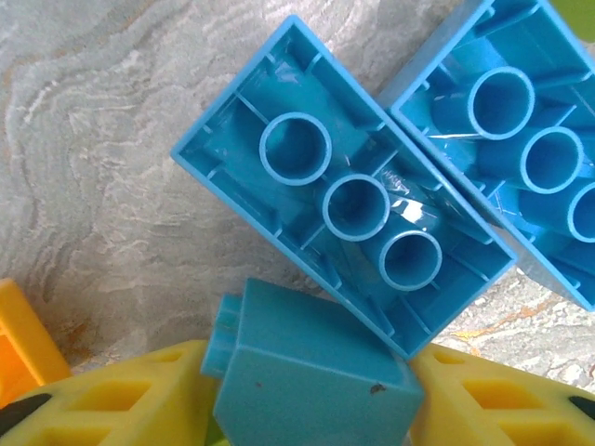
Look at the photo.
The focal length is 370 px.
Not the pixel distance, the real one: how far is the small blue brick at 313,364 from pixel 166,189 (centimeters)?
5.3
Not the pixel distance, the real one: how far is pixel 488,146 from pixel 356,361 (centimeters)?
5.4
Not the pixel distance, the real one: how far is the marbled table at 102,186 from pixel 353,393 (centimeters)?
7.2
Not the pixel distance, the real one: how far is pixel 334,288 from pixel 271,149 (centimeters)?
3.2
